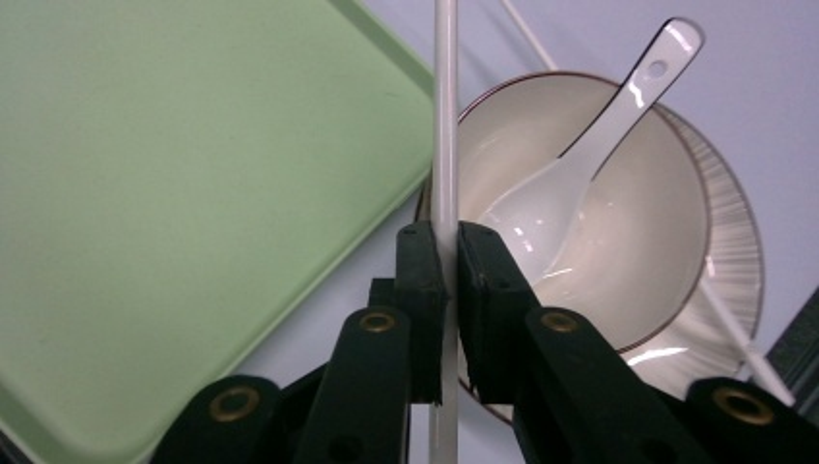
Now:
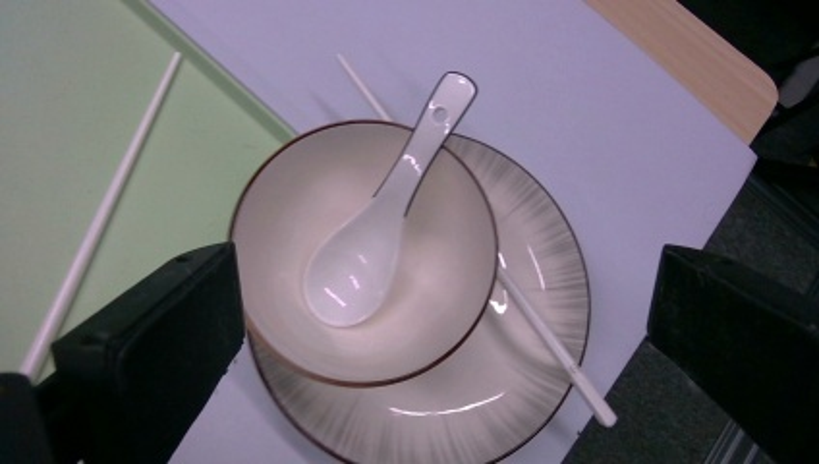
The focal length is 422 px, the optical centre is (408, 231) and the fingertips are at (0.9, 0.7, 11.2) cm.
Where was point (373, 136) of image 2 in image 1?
[573, 90]
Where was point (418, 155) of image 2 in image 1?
[622, 113]
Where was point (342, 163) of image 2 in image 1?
[527, 119]
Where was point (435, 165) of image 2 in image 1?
[639, 126]
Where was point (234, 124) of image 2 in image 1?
[375, 69]
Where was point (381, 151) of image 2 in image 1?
[572, 108]
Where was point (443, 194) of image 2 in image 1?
[639, 159]
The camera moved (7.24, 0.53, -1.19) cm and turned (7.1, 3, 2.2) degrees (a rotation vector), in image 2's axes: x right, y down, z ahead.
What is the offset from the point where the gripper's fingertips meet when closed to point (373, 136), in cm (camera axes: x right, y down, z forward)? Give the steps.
Same point in image 1: (573, 90)
Lens distortion: small
Corrected for the turn = (573, 90) rotated by (-7.1, -3, -2.2) degrees = (539, 143)
Disparity in x = 539 − 373 = 166 px
Pixels from centre = 539 − 408 = 131 px
Depth = (focal length × move right − pixels from centre × move ahead) / disparity = (422 × 7.24 − 131 × (-1.19)) / 166 = (3055.28 − (-155.89)) / 166 = 3211.17 / 166 = 19.3 cm
Right of the camera = (x − centre x) × depth / focal length = (373 − 408) × 19.3 / 422 = -1.6 cm
Down from the camera = (y − centre y) × depth / focal length = (136 − 231) × 19.3 / 422 = -4.3 cm
Offset = (right, down, depth) − fingertips = (-1.6, -4.3, 19.3) − (0.9, 0.7, 11.2) = (-2.5, -5.0, 8.1) cm
Between the fingers? no
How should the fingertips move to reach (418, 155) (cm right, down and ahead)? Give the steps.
Same point in image 1: (622, 113)
Lens distortion: small
Corrected for the turn = (622, 113) rotated by (-7.1, -3, -2.2) degrees = (586, 163)
Disparity in x = 586 − 418 = 168 px
Pixels from centre = 586 − 408 = 178 px
Depth = (focal length × move right − pixels from centre × move ahead) / disparity = (422 × 7.24 − 178 × (-1.19)) / 168 = (3055.28 − (-211.82)) / 168 = 3267.1 / 168 = 19.4 cm
Right of the camera = (x − centre x) × depth / focal length = (418 − 408) × 19.4 / 422 = 0.5 cm
Down from the camera = (y − centre y) × depth / focal length = (155 − 231) × 19.4 / 422 = -3.5 cm
Offset = (right, down, depth) − fingertips = (0.5, -3.5, 19.4) − (0.9, 0.7, 11.2) = (-0.4, -4.2, 8.2) cm
Between the fingers? no
